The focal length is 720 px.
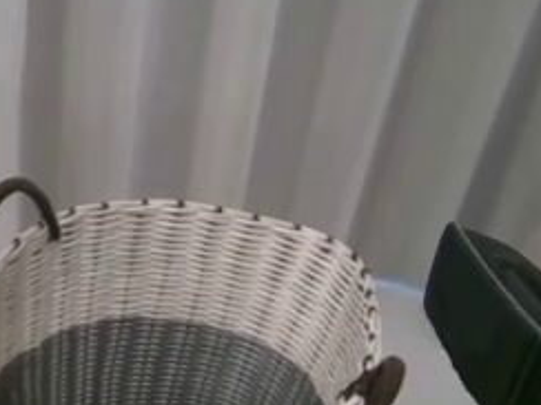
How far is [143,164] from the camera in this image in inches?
50.62

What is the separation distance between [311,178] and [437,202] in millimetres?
257

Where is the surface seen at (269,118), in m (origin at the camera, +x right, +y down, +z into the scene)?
(-0.008, -0.143, 1.278)

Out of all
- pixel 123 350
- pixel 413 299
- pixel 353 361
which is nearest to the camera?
pixel 353 361

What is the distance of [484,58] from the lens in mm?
1343

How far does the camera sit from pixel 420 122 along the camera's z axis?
1376 mm

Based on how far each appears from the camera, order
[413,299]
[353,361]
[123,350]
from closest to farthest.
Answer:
[353,361] < [123,350] < [413,299]

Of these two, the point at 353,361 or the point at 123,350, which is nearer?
the point at 353,361

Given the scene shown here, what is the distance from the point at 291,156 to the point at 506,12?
40.9 centimetres

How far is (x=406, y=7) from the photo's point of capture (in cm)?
122.9

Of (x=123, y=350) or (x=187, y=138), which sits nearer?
(x=123, y=350)

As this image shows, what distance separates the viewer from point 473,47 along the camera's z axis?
133.3cm

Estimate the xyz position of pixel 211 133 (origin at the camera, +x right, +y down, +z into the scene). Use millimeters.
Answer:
(-109, -123, 1315)

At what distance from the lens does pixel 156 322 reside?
0.76 m

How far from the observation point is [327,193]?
1.38m

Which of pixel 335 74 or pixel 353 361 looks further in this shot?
pixel 335 74

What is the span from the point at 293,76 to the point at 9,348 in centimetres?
76.9

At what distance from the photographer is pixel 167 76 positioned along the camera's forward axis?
1.23 m

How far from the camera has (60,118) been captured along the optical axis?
122.5cm

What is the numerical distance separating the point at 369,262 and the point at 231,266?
0.79 metres

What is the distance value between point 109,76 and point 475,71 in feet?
2.04

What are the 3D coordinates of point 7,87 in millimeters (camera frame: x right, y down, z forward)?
(-431, -194, 1148)

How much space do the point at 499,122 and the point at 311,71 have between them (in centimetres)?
37.2
